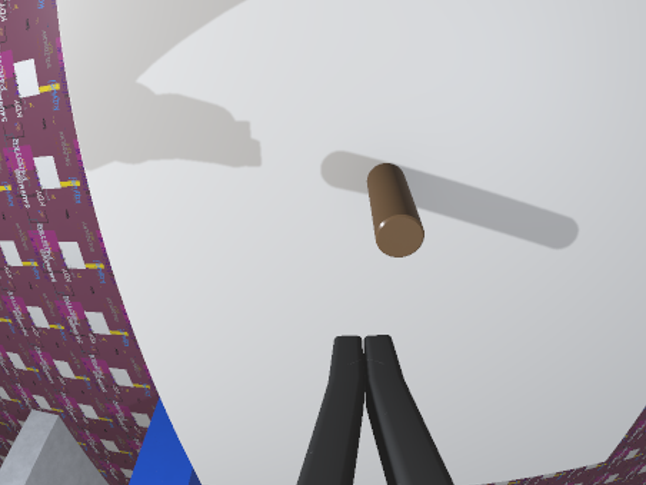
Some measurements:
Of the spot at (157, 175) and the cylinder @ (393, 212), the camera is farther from the spot at (157, 175).
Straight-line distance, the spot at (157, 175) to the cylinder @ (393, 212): eighteen centimetres.
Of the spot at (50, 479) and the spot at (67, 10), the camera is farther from the spot at (50, 479).
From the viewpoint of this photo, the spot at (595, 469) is one hundred ninety-six centimetres away.
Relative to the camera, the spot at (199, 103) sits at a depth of twenty-seven centimetres.
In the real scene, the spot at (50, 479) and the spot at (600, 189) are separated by two hundred thirty-four centimetres, point to point.
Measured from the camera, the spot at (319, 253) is thirty-three centimetres away.
